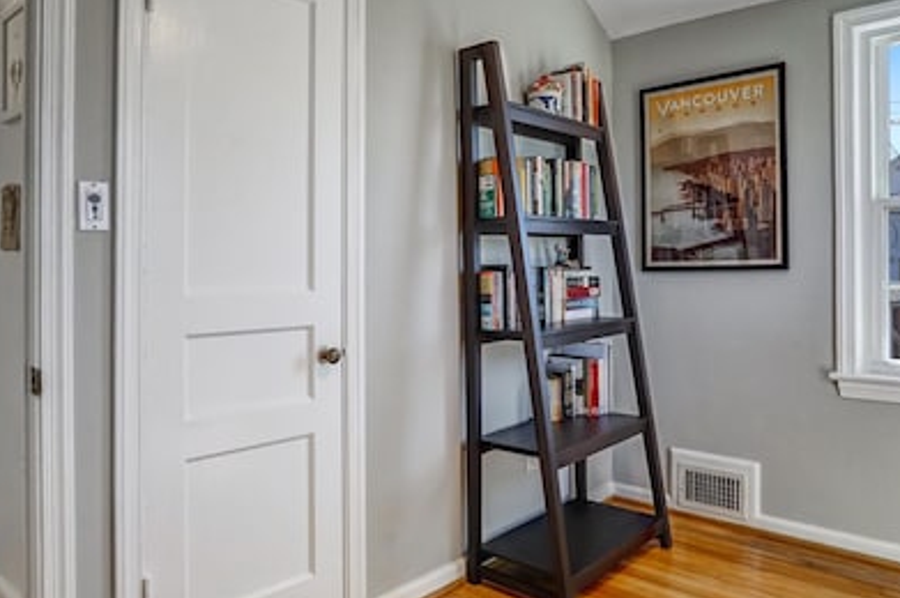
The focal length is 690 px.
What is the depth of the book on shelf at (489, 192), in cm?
249.0
